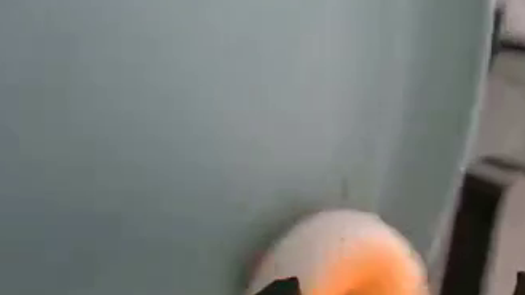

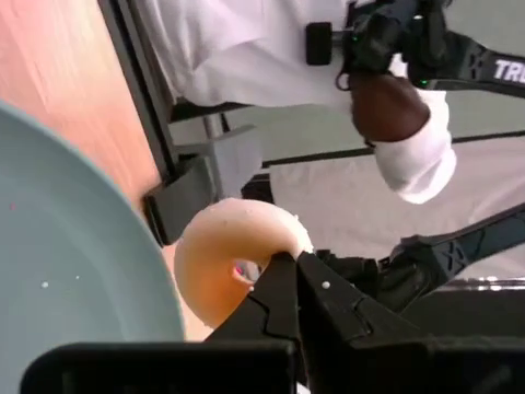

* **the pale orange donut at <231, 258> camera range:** 10.7 cm
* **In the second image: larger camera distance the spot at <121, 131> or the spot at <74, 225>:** the spot at <121, 131>
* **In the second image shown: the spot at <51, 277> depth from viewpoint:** 11.0 cm
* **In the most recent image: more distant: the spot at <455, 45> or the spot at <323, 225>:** the spot at <323, 225>
